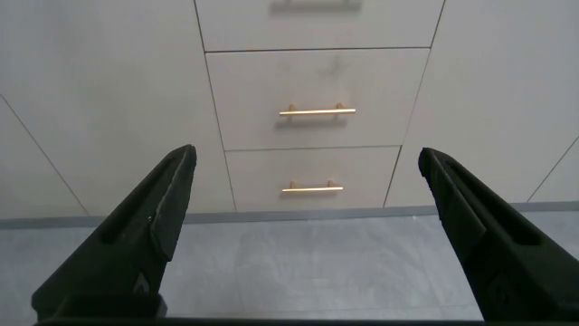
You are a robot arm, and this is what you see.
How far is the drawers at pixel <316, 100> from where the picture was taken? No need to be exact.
approx. 620 mm
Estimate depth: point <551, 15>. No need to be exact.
approx. 530 mm
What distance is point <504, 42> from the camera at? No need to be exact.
approx. 557 mm
